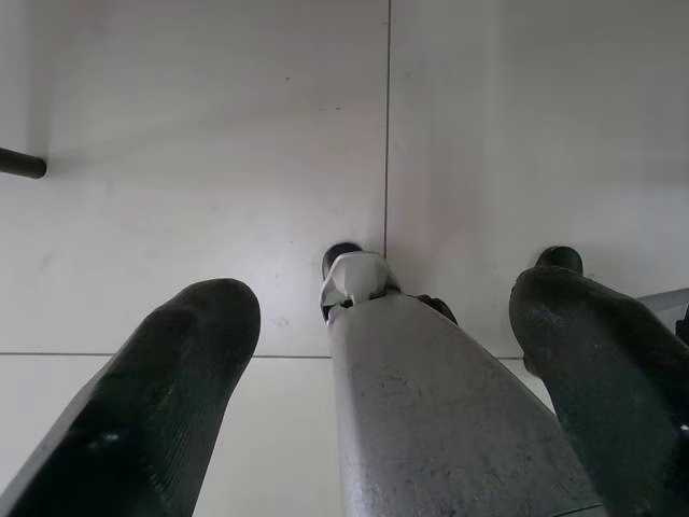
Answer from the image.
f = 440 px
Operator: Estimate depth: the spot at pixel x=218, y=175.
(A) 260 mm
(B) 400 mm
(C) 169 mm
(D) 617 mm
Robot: D
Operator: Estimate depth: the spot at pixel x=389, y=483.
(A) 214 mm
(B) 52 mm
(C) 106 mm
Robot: C
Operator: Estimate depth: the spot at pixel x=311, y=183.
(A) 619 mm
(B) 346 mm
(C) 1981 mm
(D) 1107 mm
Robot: A
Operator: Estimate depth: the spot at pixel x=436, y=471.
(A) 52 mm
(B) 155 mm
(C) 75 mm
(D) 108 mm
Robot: D
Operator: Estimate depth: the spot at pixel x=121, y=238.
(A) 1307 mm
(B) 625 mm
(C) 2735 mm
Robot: B
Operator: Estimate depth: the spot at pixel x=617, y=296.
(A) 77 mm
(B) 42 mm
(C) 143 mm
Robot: A
